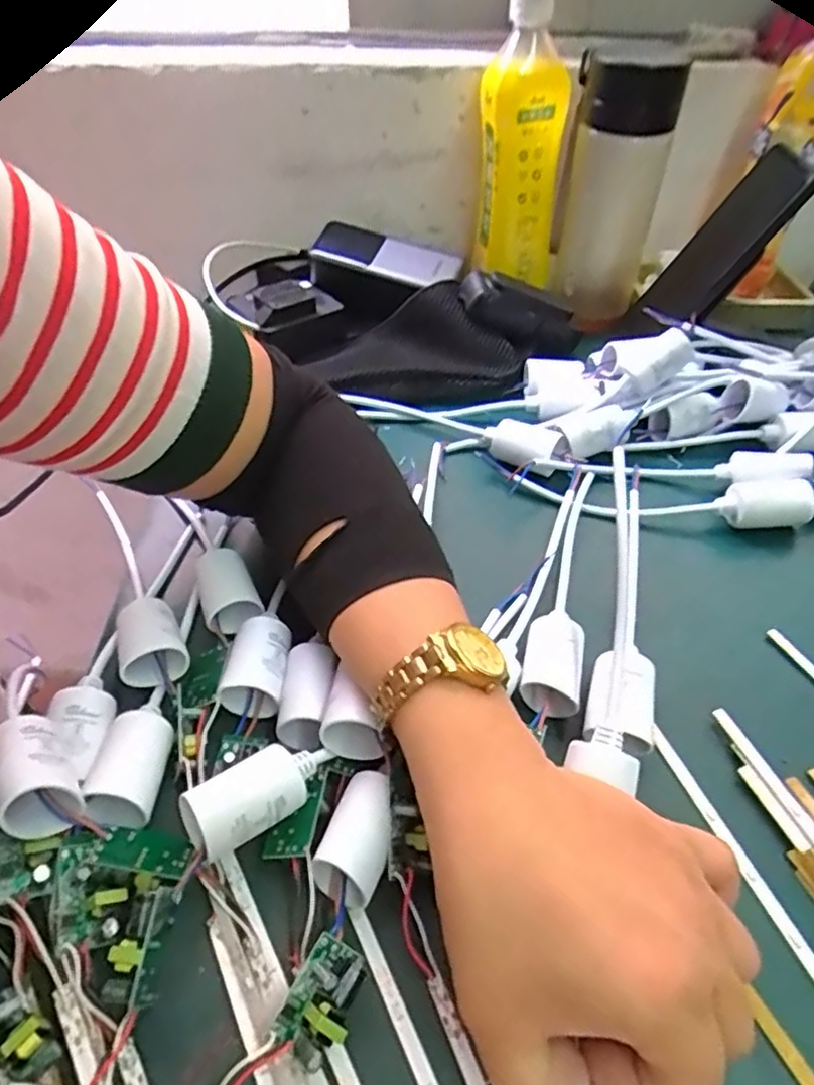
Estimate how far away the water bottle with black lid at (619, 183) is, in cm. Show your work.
Edges: (643, 42), (580, 323)
Physical size: about 23.0 cm
Size in the image = sqrt((643 - 580)^2 + (323 - 42)^2) = 288 px
Focal length: about 650 px
Distance from the camera = focal length * physical size / size in the image = 650 * 23.0 / 288 = 51.9 cm
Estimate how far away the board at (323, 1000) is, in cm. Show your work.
Edges: (351, 947), (299, 1058)
Physical size: about 4.2 cm
Size in the image = sqrt((351 - 299)^2 + (1058 - 947)^2) = 123 px
Distance from the camera = focal length * physical size / size in the image = 650 * 4.2 / 123 = 22.2 cm
